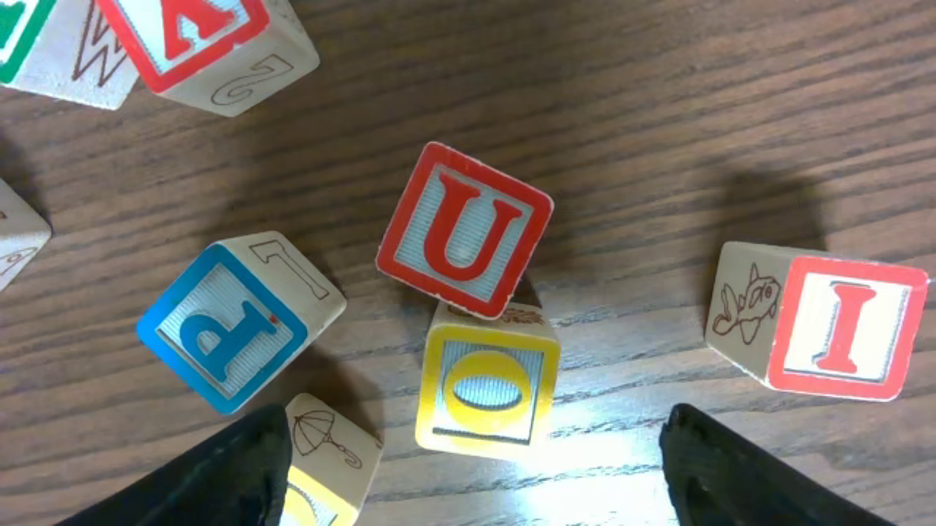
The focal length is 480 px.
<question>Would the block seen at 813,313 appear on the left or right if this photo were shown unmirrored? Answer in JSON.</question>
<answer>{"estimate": "right"}</answer>
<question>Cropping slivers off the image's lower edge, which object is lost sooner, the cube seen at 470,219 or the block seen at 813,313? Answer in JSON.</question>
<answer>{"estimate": "the block"}</answer>
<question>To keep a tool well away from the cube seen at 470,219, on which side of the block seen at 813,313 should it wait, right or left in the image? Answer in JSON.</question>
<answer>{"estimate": "right"}</answer>
